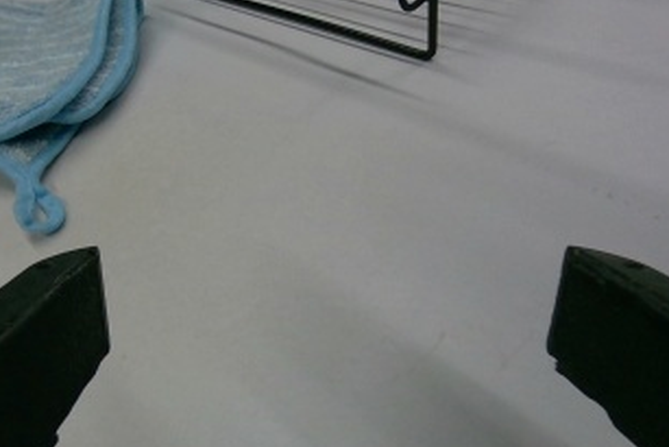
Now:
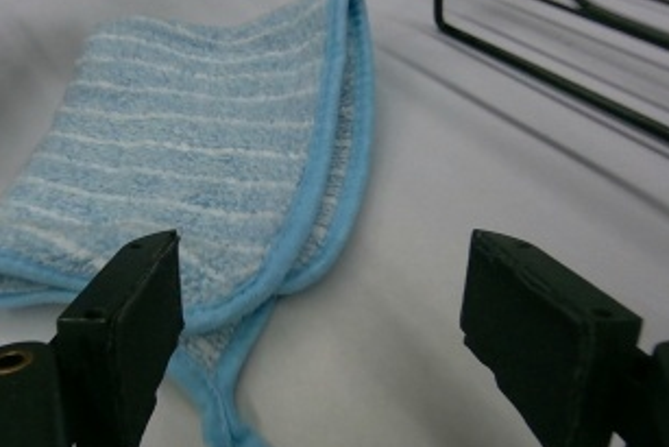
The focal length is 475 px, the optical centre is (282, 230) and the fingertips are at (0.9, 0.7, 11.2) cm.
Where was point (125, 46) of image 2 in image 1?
out of view
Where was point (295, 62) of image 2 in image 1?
[87, 8]
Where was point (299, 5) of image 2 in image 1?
out of view
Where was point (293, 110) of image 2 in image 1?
[82, 30]
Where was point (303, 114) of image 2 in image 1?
[86, 31]
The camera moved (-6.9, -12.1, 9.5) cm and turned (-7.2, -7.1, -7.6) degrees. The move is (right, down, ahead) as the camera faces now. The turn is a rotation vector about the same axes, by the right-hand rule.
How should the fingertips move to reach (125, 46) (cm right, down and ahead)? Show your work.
Same point in image 1: out of view, so can't triangulate
Depth ≈ 22.1 cm
Right of the camera = (x − centre x) × depth ÷ focal length = (125 − 282) × 22.1 ÷ 475 = -7.3 cm
Down from the camera = (y − centre y) × depth ÷ focal length = (46 − 230) × 22.1 ÷ 475 = -8.6 cm
From the fingertips = (right, down, depth) − fingertips = (-7.3, -8.6, 22.1) − (0.9, 0.7, 11.2) = (-8.2, -9.3, 10.9) cm
If I closed now, would that point be between the fingertips? no
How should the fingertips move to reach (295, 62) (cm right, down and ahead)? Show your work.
Same point in image 1: (87, 8)
Lens distortion: small
Without the rotation = (87, 8) rotated by (7.2, 7.1, 7.6) degrees = (177, -80)
Shift in y = -80 − 62 = -142 px
Pixels from centre = -80 − 230 = -310 px
Depth = (focal length × move down − pixels from centre × move ahead) ÷ shift = (475 × (-12.1) − (-310) × 9.5) ÷ (-142) = (-5747.5 − (-2945)) ÷ (-142) = -2802.5 ÷ (-142) = 19.7 cm
Right of the camera = (x − centre x) × depth ÷ focal length = (295 − 282) × 19.7 ÷ 475 = 0.5 cm
Down from the camera = (y − centre y) × depth ÷ focal length = (62 − 230) × 19.7 ÷ 475 = -7.0 cm
From the fingertips = (right, down, depth) − fingertips = (0.5, -7.0, 19.7) − (0.9, 0.7, 11.2) = (-0.4, -7.7, 8.5) cm
If I closed now, would that point be between the fingertips? no
